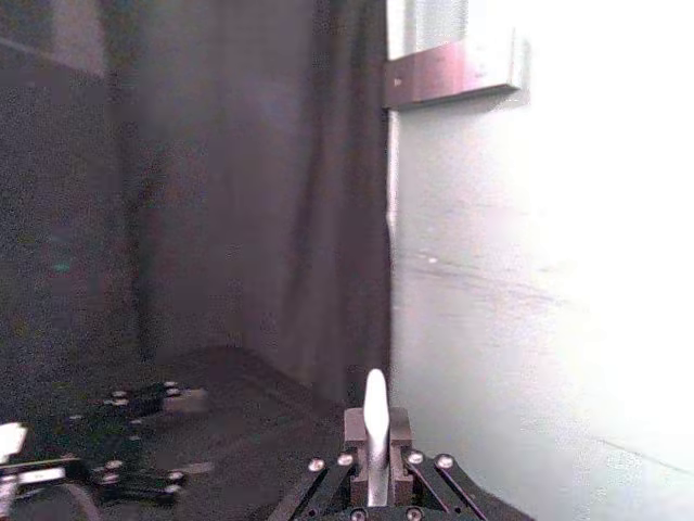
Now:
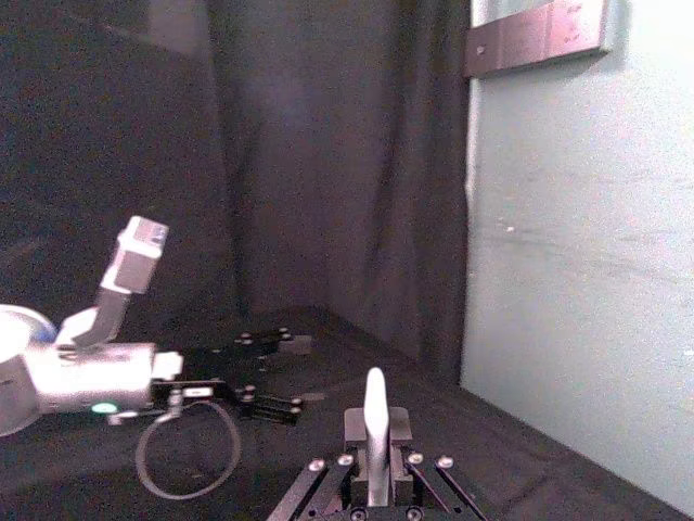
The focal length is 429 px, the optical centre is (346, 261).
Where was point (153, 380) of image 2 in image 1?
out of view
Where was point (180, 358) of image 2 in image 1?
[22, 432]
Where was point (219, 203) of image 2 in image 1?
[117, 233]
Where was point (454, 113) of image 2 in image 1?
[374, 143]
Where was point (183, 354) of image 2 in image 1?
[28, 425]
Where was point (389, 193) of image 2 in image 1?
[309, 224]
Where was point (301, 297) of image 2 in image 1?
[214, 336]
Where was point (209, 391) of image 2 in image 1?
[59, 472]
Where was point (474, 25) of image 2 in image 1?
[391, 57]
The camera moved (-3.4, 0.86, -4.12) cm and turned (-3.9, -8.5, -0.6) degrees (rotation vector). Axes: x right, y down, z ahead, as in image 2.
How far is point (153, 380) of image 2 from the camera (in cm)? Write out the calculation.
Match in image 1: out of view, so can't triangulate
Estimated depth ≈ 35.5 cm
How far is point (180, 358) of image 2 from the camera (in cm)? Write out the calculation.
Match in image 1: (22, 432)
Lens distortion: small
Corrected for the turn = (22, 432) rotated by (3.9, 8.5, 0.6) degrees = (117, 383)
Parallax in x = 117 − 180 = -63 px
Pixels from centre = 117 − 346 = -229 px
Depth = (focal length × move right − pixels from centre × move ahead) ÷ parallax = (429 × (-3.4) − (-229) × (-4.12)) ÷ (-63) = (-1458.6 − 943.48) ÷ (-63) = -2402.08 ÷ (-63) = 38.1 cm
